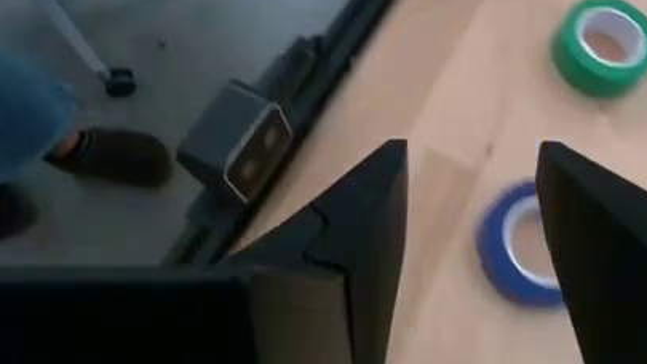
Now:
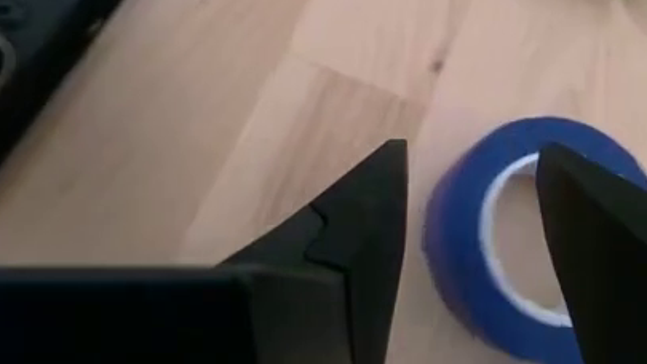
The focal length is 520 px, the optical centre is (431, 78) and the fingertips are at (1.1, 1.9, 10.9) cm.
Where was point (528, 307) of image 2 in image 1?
[527, 275]
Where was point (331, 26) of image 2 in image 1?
[432, 126]
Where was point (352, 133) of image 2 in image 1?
[441, 186]
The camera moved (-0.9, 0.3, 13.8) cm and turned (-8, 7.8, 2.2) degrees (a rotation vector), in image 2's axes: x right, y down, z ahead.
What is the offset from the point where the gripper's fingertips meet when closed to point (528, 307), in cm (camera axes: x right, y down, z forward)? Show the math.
Match in image 1: (527, 275)
Lens distortion: small
With the camera's turn undone = (527, 275) rotated by (8, -7.8, -2.2) degrees = (458, 191)
Parallax in y = 191 - 307 = -116 px
Pixels from centre = 191 - 78 = 113 px
Depth = (focal length * move down - pixels from centre * move ahead) / parallax = (520 * 0.3 - 113 * 13.8) / (-116) = (156 - 1559.4) / (-116) = -1403.4 / (-116) = 12.1 cm
Right of the camera = (x - centre x) * depth / focal length = (528 - 431) * 12.1 / 520 = 2.3 cm
Down from the camera = (y - centre y) * depth / focal length = (307 - 78) * 12.1 / 520 = 5.3 cm
From the fingertips = (right, down, depth) - fingertips = (2.3, 5.3, 12.1) - (1.1, 1.9, 10.9) = (1.2, 3.4, 1.2) cm
Between the fingers? no
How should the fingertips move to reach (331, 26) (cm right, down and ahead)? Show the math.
Match in image 1: (432, 126)
Lens distortion: small
With the camera's turn undone = (432, 126) rotated by (8, -7.8, -2.2) degrees = (361, 55)
Parallax in x = 361 - 331 = 30 px
Pixels from centre = 361 - 431 = -70 px
Depth = (focal length * move right - pixels from centre * move ahead) / parallax = (520 * (-0.9) - (-70) * 13.8) / 30 = (-468 - (-966)) / 30 = 498 / 30 = 16.6 cm
Right of the camera = (x - centre x) * depth / focal length = (331 - 431) * 16.6 / 520 = -3.2 cm
Down from the camera = (y - centre y) * depth / focal length = (26 - 78) * 16.6 / 520 = -1.7 cm
From the fingertips = (right, down, depth) - fingertips = (-3.2, -1.7, 16.6) - (1.1, 1.9, 10.9) = (-4.3, -3.6, 5.7) cm
Between the fingers? no
